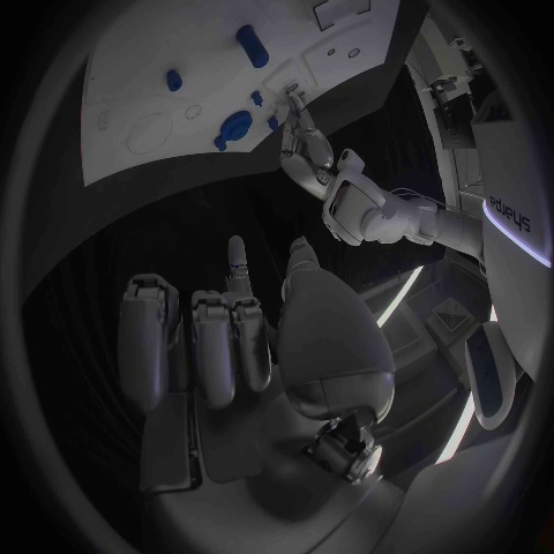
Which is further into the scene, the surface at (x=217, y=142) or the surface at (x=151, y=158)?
the surface at (x=217, y=142)
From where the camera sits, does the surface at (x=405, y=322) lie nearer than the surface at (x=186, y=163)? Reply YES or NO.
NO
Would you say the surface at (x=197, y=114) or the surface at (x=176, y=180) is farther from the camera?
the surface at (x=176, y=180)
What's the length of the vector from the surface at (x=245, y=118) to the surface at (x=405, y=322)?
264.9 centimetres
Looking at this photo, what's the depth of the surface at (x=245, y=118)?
21.1 centimetres
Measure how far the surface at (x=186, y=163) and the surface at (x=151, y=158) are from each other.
9.4 centimetres
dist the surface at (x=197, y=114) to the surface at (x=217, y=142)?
8.4 centimetres
